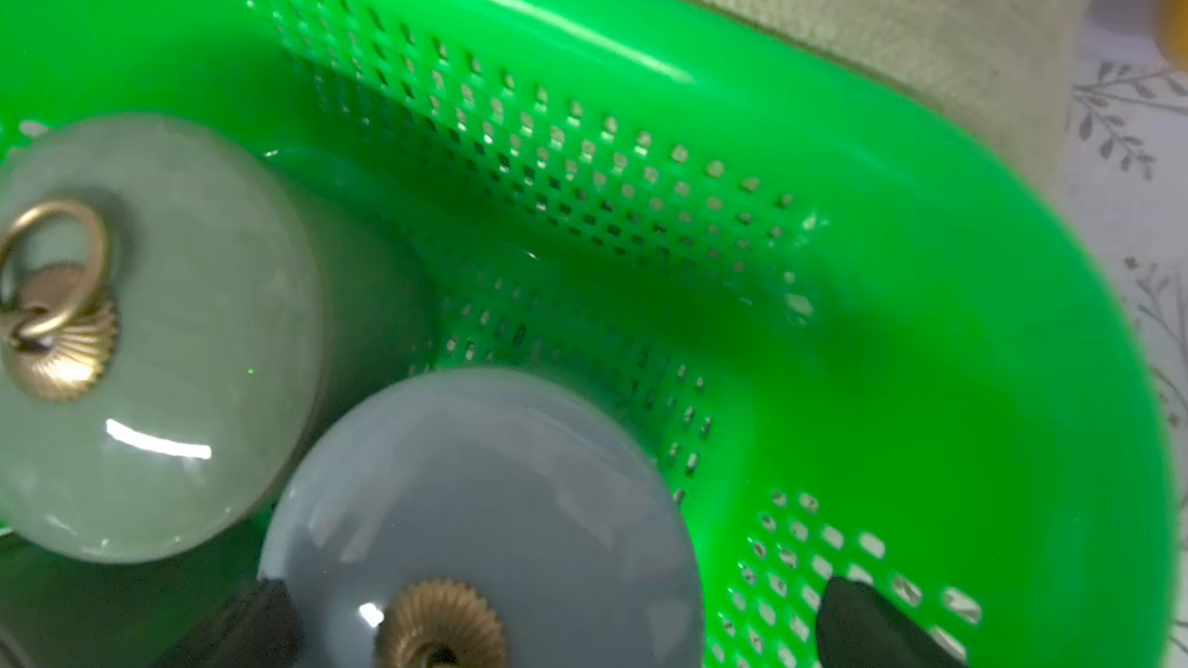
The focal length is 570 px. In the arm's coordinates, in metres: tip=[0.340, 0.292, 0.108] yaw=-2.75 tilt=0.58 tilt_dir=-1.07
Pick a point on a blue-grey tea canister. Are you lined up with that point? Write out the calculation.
Blue-grey tea canister: pixel (493, 500)
Going straight down, the gripper lands at: (556, 617)
Error right in the image ≈ -0.011 m
Error up in the image ≈ 0.018 m
Image right, in the arm's axes = (cos(yaw), sin(yaw)) = (cos(-2.75), sin(-2.75)) = (-0.924, -0.382)
Image up, in the arm's axes = (-sin(yaw), cos(yaw)) = (0.382, -0.924)
Move = error right × image right + error up × image up = -0.011 × (-0.924, -0.382) + 0.018 × (0.382, -0.924) = (0.017, -0.012) m
New position = tip + move = (0.340, 0.292) + (0.017, -0.012) = (0.357, 0.280) m
Length of the move = √(0.017² + (-0.012)²) = 0.021 m
Lined up (within 0.02 m)? 0.021 ≥ 0.02, so no
